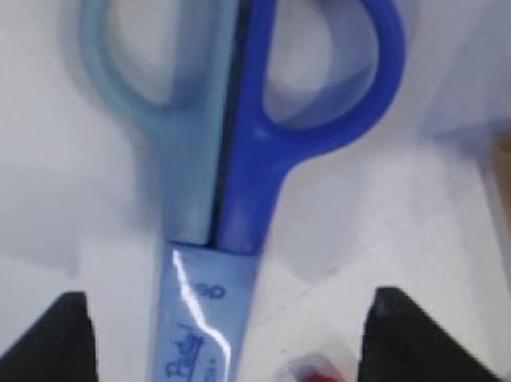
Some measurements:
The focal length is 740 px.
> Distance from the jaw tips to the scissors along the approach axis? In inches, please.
0.7 inches.
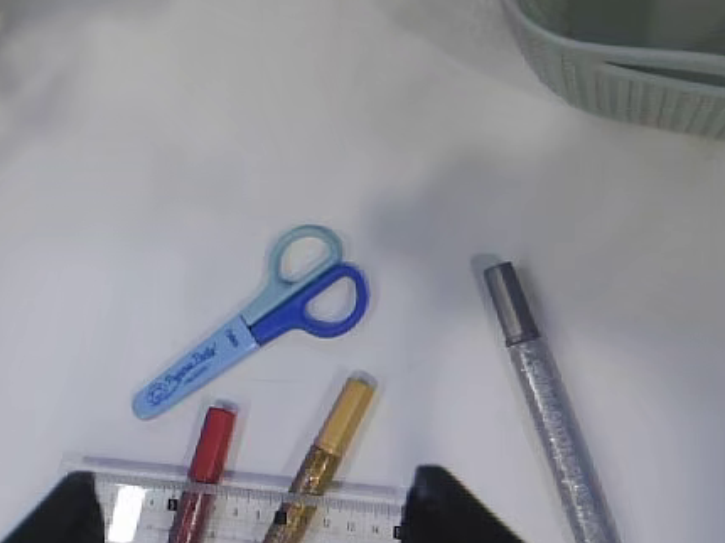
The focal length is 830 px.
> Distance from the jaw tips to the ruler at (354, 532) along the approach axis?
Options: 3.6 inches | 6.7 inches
6.7 inches
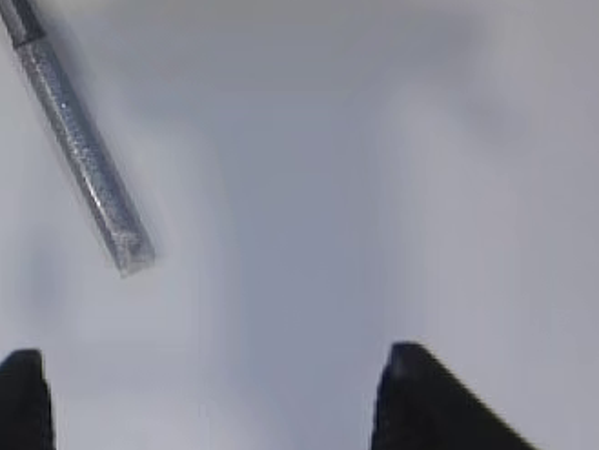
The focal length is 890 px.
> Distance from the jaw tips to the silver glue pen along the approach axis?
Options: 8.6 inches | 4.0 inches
8.6 inches
